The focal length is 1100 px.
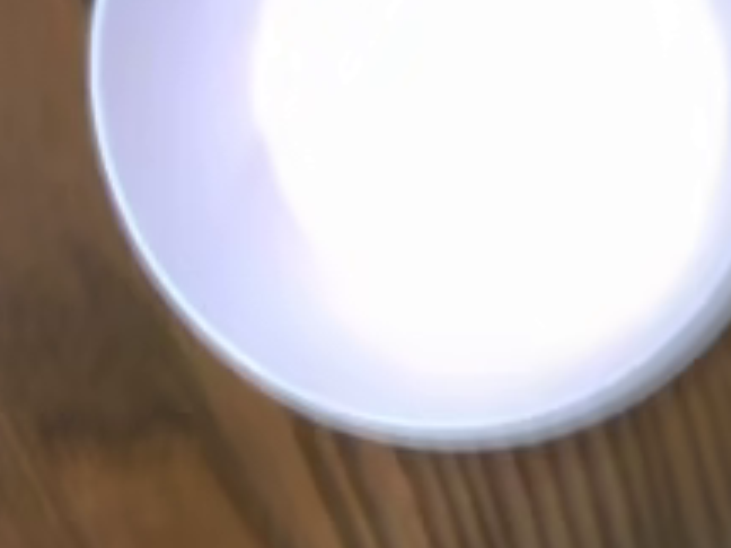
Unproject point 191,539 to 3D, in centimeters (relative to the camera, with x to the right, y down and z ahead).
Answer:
(-3.9, 6.2, 27.5)

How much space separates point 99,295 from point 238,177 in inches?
1.92

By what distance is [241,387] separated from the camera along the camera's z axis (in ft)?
0.87

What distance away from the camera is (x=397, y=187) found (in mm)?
245

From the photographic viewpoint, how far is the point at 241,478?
0.27 metres

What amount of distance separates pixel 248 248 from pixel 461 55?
60 millimetres

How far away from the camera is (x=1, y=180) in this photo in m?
0.27

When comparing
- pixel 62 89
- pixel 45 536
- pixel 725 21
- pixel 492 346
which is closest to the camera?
pixel 725 21

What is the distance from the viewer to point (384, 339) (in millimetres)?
246

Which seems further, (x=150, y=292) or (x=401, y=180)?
(x=150, y=292)

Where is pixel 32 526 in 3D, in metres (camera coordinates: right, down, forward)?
(-0.076, 0.060, 0.287)

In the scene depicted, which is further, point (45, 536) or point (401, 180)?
point (45, 536)

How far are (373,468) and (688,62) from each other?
115mm

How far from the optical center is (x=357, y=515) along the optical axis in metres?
0.26

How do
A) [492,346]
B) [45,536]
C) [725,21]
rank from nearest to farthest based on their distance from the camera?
[725,21] < [492,346] < [45,536]

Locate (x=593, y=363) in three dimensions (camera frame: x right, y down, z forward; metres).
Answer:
(0.048, 0.019, 0.230)

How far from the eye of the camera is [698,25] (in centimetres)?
22.0

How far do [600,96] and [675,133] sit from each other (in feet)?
0.06

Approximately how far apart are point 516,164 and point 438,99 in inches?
0.85

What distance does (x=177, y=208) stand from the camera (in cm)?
23.5

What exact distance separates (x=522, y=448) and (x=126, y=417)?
0.09 m

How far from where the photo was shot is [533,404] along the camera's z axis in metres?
0.23

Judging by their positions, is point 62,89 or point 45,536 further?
point 45,536
